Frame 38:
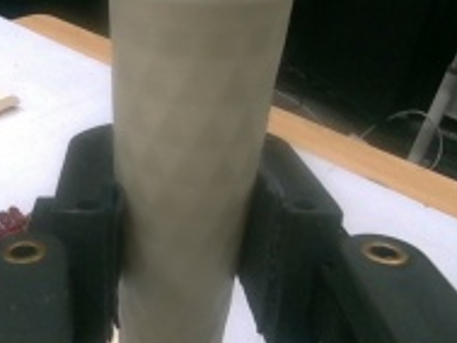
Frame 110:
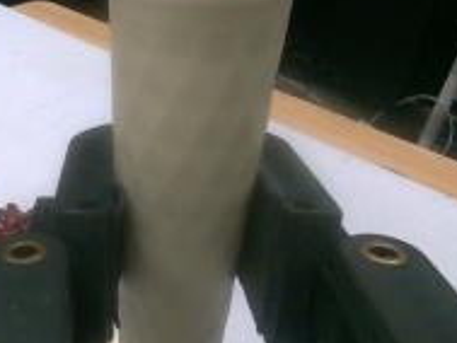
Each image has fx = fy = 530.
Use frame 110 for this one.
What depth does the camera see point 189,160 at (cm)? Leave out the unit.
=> 7.7
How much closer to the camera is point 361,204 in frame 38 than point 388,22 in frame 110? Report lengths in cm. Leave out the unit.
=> 137.4
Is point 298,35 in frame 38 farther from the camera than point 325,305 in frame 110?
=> yes
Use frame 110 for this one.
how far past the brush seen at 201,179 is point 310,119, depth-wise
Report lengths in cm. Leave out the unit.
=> 47.5
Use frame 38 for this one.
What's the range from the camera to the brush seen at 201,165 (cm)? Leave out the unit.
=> 7.8
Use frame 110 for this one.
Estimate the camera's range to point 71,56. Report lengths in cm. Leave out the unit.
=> 54.9
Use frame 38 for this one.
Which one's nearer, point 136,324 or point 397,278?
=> point 397,278
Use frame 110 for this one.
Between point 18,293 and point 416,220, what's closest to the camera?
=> point 18,293
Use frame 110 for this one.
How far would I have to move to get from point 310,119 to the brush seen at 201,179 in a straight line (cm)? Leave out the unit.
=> 48.6
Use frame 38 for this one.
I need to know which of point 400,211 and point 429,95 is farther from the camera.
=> point 429,95
